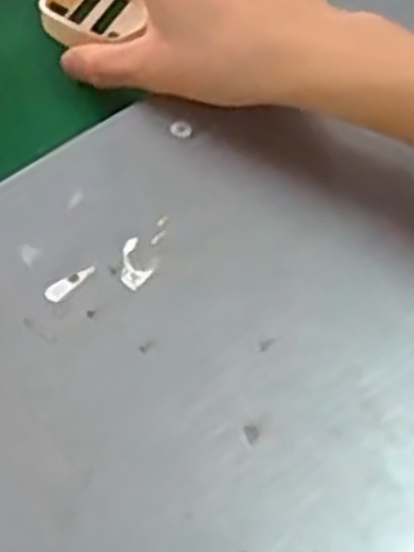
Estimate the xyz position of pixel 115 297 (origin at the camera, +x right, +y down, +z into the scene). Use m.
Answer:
(-0.039, 0.009, 0.411)

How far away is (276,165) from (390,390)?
4.53 inches

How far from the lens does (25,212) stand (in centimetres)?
42.5

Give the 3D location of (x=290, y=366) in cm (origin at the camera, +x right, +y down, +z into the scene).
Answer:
(3.4, 3.6, 40.6)

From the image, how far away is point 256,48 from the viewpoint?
0.41 m

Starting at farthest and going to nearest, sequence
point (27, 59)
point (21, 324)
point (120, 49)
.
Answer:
point (27, 59) → point (120, 49) → point (21, 324)

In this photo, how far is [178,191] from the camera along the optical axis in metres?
0.43

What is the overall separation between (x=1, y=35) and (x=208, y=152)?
0.452 feet

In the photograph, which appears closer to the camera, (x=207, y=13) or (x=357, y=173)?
(x=207, y=13)

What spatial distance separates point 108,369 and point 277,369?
0.07 meters

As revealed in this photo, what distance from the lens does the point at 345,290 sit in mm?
428

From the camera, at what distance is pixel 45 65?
1.605 feet

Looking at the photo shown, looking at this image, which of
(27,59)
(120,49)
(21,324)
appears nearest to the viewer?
(21,324)

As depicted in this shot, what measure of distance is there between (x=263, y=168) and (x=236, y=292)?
0.07 metres

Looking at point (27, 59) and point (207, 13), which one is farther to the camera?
point (27, 59)

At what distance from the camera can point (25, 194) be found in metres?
0.43

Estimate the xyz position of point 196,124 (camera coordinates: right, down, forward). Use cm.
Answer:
(-0.5, -7.2, 45.5)

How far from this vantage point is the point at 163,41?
429 mm

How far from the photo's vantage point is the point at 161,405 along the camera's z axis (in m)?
0.39

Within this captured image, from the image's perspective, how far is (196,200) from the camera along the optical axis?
43.4 cm

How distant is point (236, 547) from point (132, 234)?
0.443 ft
